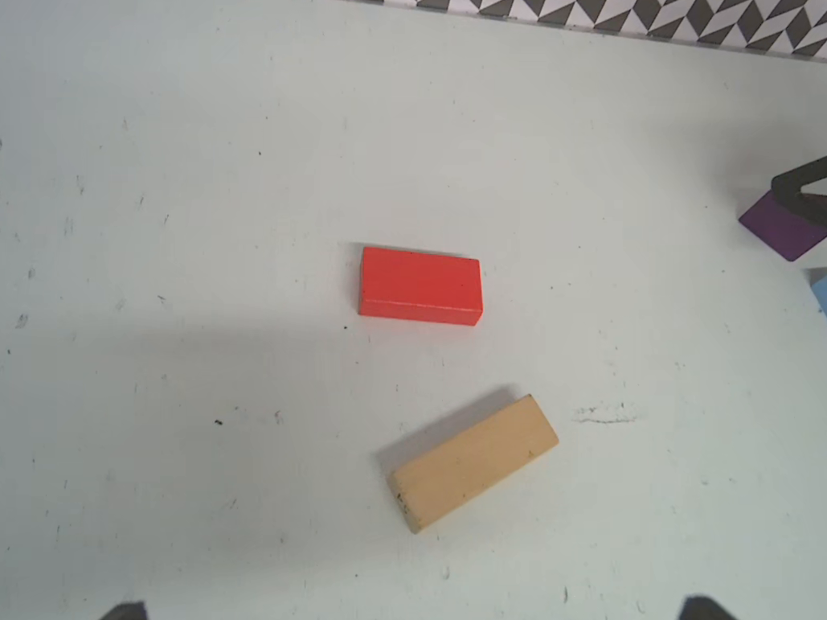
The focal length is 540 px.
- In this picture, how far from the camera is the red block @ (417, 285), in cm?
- Its depth is about 26.5 cm.
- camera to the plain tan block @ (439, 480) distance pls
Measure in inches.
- About 8.8 in.
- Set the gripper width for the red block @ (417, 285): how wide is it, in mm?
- Just about 33 mm.
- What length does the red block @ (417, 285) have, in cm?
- Roughly 6.0 cm at its longest.
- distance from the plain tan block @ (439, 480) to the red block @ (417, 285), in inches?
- Estimated: 3.4 in.
